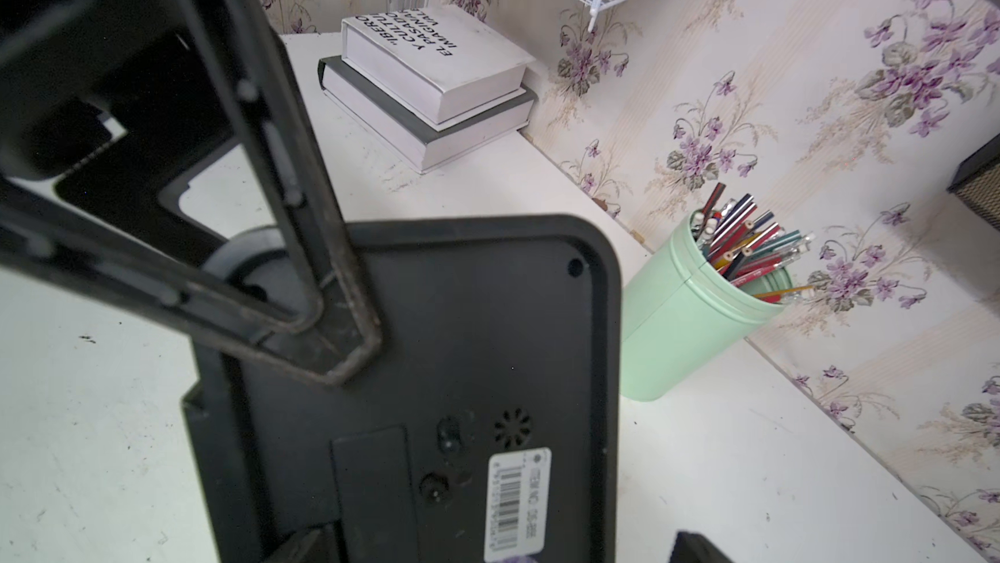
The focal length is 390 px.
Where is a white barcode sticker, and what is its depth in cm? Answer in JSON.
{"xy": [518, 472], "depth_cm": 10.4}
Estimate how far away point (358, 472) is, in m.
0.09
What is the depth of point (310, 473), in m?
0.09
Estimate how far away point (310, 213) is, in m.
0.07
